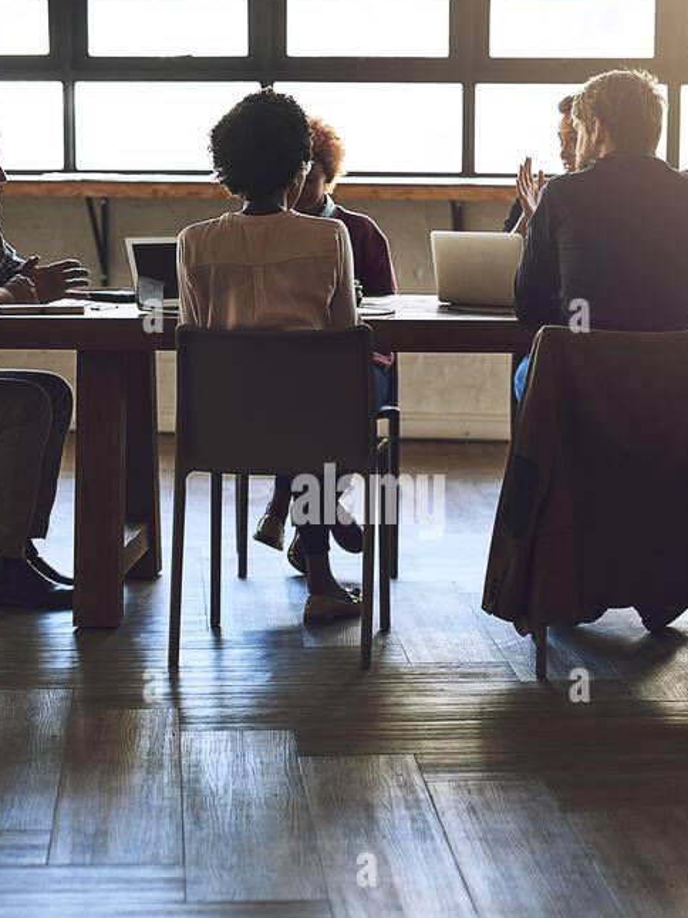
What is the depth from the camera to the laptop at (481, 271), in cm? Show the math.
Edges: (432, 263), (519, 263)
Actual size across the line of sight ≈ 21.5 cm
Apparent size = 519 − 432 = 87 px
Focal length ≈ 1880 px
Depth = focal length × actual size ÷ apparent size = 1880 × 21.5 ÷ 87 = 464.6 cm
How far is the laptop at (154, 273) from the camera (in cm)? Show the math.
Edges: (143, 238), (143, 307)
Actual size across the line of sight ≈ 17.2 cm
Apparent size = 307 − 238 = 69 px
Depth = focal length × actual size ÷ apparent size = 1880 × 17.2 ÷ 69 = 468.6 cm
